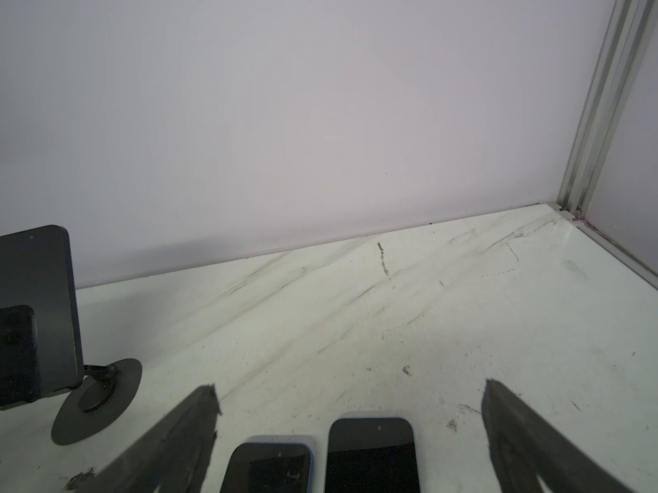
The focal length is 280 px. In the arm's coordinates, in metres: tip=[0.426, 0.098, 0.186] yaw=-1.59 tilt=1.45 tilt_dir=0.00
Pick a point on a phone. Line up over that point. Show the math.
Phone: at (370, 444)
Spot straight below the gripper: below the picture
Gap right in the picture: about -0.007 m
Gap up in the picture: about 0.049 m
Picture right, in the arm's axes = (cos(yaw), sin(yaw)) = (cos(-1.59), sin(-1.59)) = (-0.019, -1.000)
Picture up, in the arm's axes = (-sin(yaw), cos(yaw)) = (1.000, -0.019)
Move = gap right * picture right + gap up * picture up = -0.007 * (-0.019, -1.000) + 0.049 * (1.000, -0.019) = (0.049, 0.006) m
Goal = tip + move = (0.426, 0.098) + (0.049, 0.006) = (0.475, 0.104) m
Length of the move = sqrt(0.049^2 + 0.006^2) = 0.049 m
Lined up already (within 0.02 m)? 0.049 >= 0.02, so no
